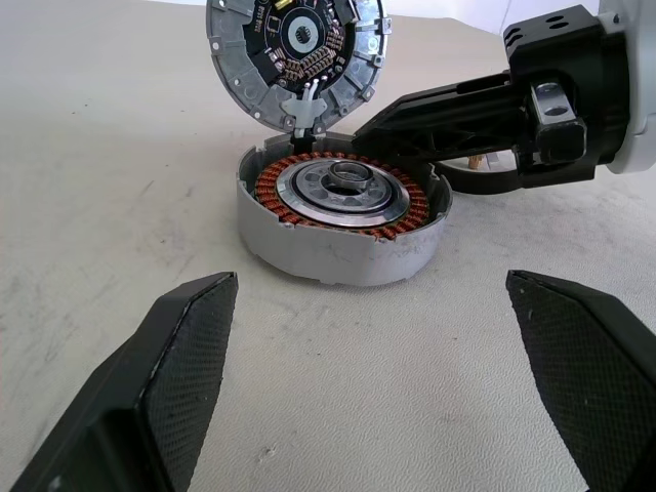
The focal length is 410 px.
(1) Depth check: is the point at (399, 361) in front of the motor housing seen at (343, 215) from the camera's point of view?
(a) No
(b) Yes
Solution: (b)
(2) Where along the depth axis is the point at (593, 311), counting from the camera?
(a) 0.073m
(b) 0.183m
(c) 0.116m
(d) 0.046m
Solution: (a)
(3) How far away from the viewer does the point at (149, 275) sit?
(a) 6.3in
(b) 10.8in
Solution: (a)
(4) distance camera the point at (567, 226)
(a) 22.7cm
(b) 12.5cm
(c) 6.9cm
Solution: (a)
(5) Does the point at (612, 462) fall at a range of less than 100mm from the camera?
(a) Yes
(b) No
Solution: (a)
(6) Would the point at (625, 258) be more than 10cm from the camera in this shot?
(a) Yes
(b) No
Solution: (a)
